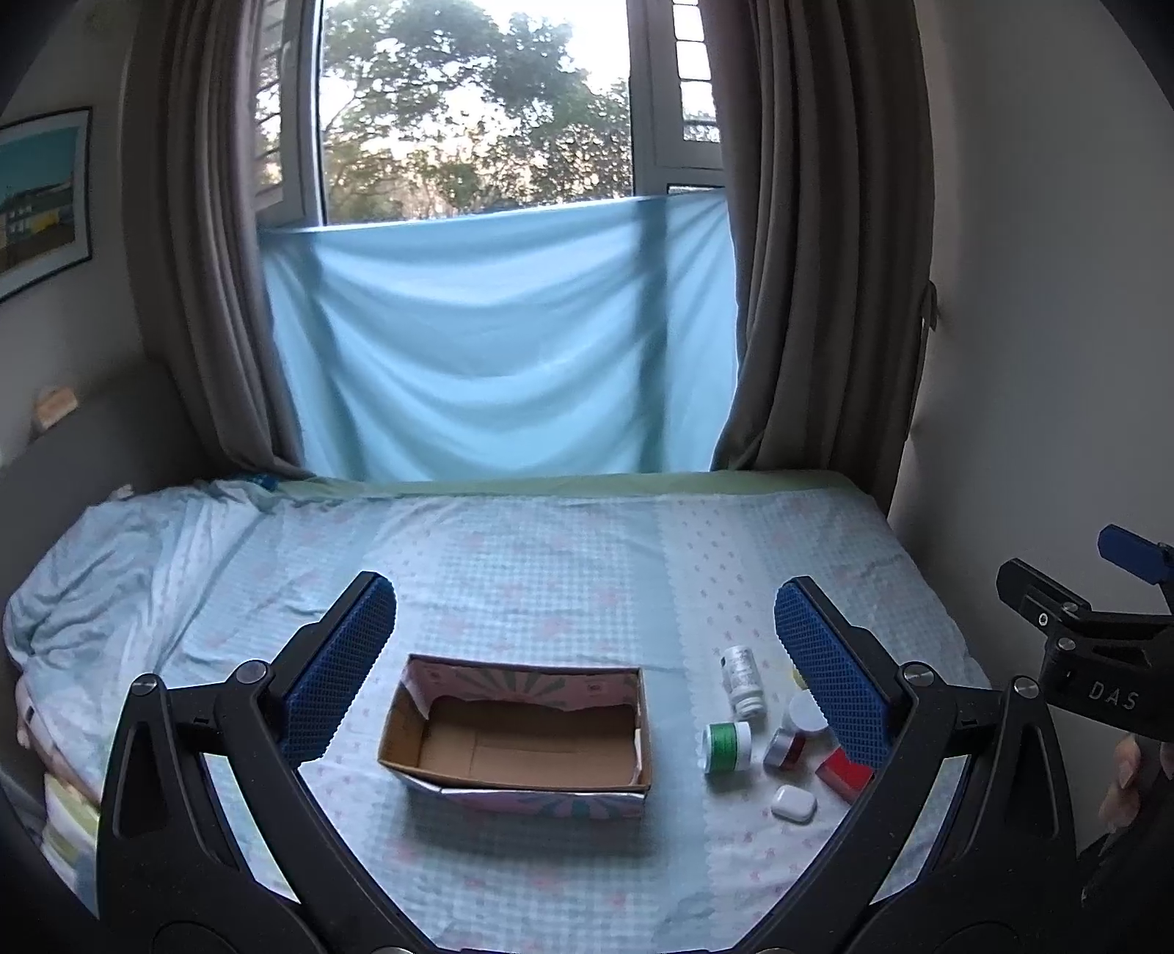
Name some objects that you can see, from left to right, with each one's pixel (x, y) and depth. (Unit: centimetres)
open cardboard box: [558, 742]; 48.4 cm
light blue cloth: [593, 337]; 104.7 cm
white plastic bottle: [741, 676]; 51.4 cm
white round container: [805, 715]; 44.8 cm
grey curtain: [822, 115]; 58.1 cm
red box: [846, 778]; 35.9 cm

